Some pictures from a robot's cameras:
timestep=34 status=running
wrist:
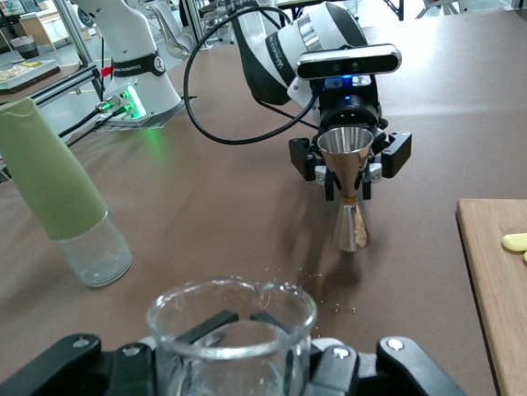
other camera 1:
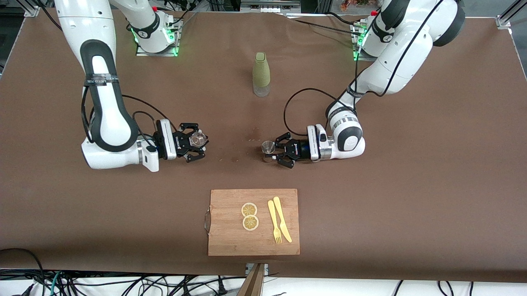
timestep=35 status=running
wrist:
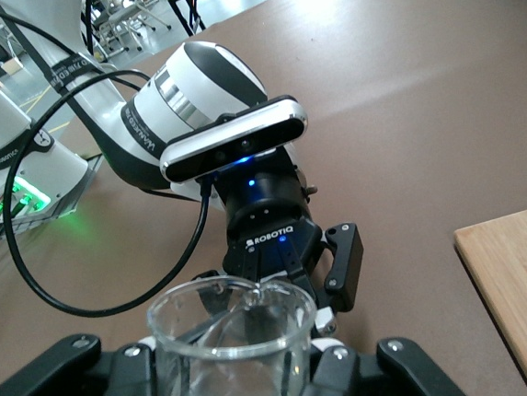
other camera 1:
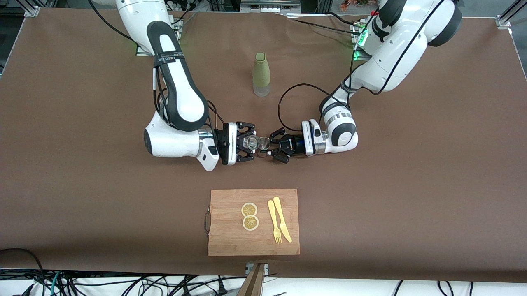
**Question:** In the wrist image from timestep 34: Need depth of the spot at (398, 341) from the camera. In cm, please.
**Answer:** 11.1 centimetres

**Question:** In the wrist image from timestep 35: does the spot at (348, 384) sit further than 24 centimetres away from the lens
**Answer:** no

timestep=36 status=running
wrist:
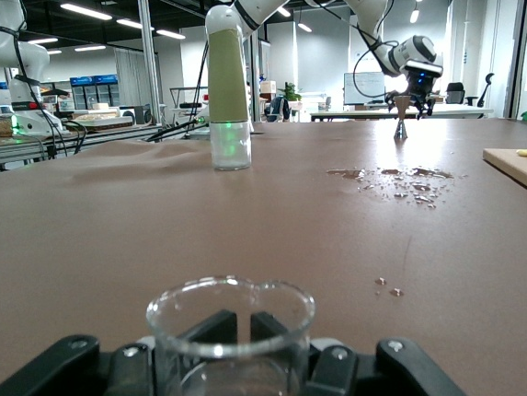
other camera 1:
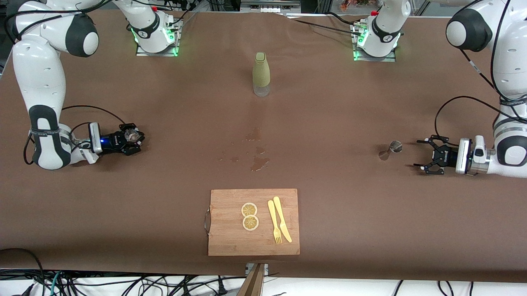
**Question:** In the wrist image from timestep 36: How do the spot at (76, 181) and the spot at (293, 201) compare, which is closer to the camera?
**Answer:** the spot at (293, 201)

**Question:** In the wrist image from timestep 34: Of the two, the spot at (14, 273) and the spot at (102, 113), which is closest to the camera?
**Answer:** the spot at (14, 273)

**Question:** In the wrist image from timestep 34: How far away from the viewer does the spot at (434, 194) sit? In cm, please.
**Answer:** 47.6 centimetres

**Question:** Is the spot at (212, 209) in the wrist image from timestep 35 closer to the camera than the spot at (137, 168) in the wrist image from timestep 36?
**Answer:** yes

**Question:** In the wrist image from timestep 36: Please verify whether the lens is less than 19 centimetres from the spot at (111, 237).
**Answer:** no

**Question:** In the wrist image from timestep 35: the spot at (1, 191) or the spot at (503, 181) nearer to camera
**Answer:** the spot at (503, 181)

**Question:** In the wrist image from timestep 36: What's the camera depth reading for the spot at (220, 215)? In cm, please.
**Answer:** 38.3 centimetres

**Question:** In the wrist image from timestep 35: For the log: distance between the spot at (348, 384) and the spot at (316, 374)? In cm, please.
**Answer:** 1.1 centimetres

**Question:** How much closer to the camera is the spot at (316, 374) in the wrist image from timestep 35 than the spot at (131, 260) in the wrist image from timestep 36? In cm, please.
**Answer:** 17.6 centimetres

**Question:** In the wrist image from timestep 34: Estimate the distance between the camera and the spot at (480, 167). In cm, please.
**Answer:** 50.4 centimetres

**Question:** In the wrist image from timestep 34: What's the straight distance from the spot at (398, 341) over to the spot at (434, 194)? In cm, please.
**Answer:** 41.5 centimetres

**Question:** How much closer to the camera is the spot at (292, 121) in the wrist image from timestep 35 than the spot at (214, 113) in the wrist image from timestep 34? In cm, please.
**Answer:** 60.9 centimetres

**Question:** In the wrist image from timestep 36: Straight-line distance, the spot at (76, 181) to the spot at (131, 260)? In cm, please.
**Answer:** 36.7 centimetres

